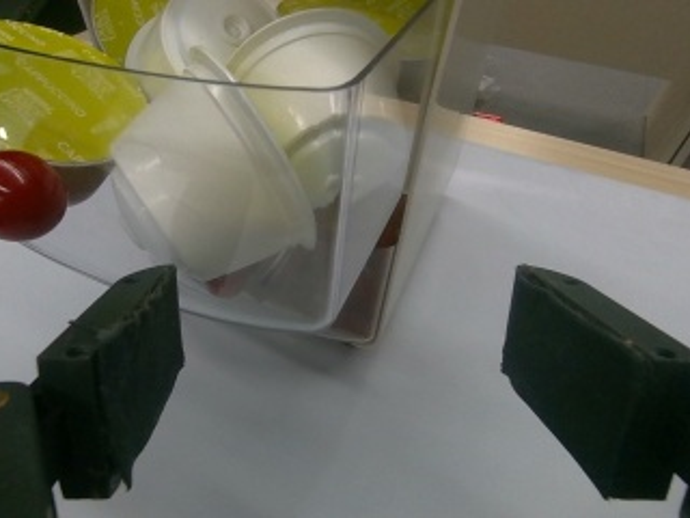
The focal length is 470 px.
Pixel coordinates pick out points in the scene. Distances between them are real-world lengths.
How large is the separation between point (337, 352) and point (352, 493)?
0.211 ft

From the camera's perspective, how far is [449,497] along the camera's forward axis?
186 millimetres

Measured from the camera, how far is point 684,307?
0.271 meters

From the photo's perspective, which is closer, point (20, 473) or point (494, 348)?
point (20, 473)

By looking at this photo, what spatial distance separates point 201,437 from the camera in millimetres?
192

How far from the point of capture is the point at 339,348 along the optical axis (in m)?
0.230

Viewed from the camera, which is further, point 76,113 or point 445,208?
point 445,208

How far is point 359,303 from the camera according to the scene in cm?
19.1

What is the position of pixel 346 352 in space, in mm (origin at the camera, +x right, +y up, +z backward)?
(0, -45, -228)

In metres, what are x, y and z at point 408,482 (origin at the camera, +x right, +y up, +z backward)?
(0.025, -0.089, -0.189)

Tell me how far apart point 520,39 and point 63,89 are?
1639mm

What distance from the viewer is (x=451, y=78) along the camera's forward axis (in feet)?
0.485

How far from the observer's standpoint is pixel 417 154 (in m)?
0.141

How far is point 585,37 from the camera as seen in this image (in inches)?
56.05

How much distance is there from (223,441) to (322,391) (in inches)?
1.89

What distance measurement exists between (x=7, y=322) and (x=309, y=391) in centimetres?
15.7

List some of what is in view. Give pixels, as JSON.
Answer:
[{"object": "clear bin", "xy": [384, 162]}]

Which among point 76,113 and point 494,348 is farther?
point 494,348
